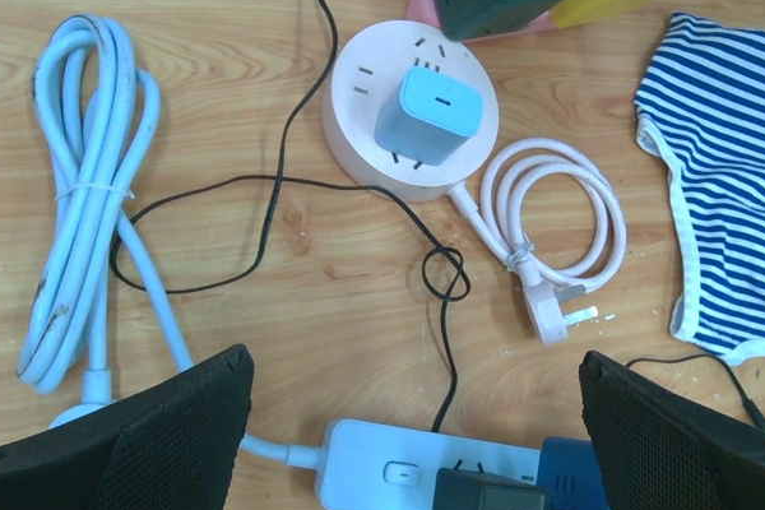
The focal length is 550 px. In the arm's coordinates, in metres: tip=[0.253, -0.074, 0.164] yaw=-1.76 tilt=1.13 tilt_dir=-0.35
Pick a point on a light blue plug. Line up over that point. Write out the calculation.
Light blue plug: at (430, 115)
Going straight down, the gripper lands at: (321, 384)
Offset right in the image ≈ 0.032 m
Offset up in the image ≈ 0.123 m
Image right, in the arm's axes = (cos(yaw), sin(yaw)) = (cos(-1.76), sin(-1.76)) = (-0.188, -0.982)
Image up, in the arm's axes = (-sin(yaw), cos(yaw)) = (0.982, -0.188)
Move = offset right × image right + offset up × image up = 0.032 × (-0.188, -0.982) + 0.123 × (0.982, -0.188) = (0.115, -0.055) m
Target = tip + move = (0.253, -0.074) + (0.115, -0.055) = (0.368, -0.129) m
Length of the move = √(0.115² + (-0.055)²) = 0.127 m
Lined up already (within 0.02 m)? 0.127 ≥ 0.02, so no
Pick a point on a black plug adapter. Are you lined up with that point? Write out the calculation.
Black plug adapter: at (490, 508)
Going straight down, the gripper lands at: (321, 384)
Offset right in the image ≈ 0.063 m
Offset up in the image ≈ -0.053 m
Image right, in the arm's axes = (cos(yaw), sin(yaw)) = (cos(-1.76), sin(-1.76)) = (-0.188, -0.982)
Image up, in the arm's axes = (-sin(yaw), cos(yaw)) = (0.982, -0.188)
Move = offset right × image right + offset up × image up = 0.063 × (-0.188, -0.982) + (-0.053) × (0.982, -0.188) = (-0.064, -0.052) m
Target = tip + move = (0.253, -0.074) + (-0.064, -0.052) = (0.189, -0.126) m
Length of the move = √((-0.064)² + (-0.052)²) = 0.082 m
Lined up (within 0.02 m)? 0.082 ≥ 0.02, so no
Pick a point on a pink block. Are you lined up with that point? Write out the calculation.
Pink block: at (422, 13)
Going straight down, the gripper lands at: (321, 384)
Offset right in the image ≈ 0.043 m
Offset up in the image ≈ 0.217 m
Image right, in the arm's axes = (cos(yaw), sin(yaw)) = (cos(-1.76), sin(-1.76)) = (-0.188, -0.982)
Image up, in the arm's axes = (-sin(yaw), cos(yaw)) = (0.982, -0.188)
Move = offset right × image right + offset up × image up = 0.043 × (-0.188, -0.982) + 0.217 × (0.982, -0.188) = (0.205, -0.083) m
Target = tip + move = (0.253, -0.074) + (0.205, -0.083) = (0.458, -0.157) m
Length of the move = √(0.205² + (-0.083)²) = 0.221 m
Lined up (within 0.02 m)? 0.221 ≥ 0.02, so no
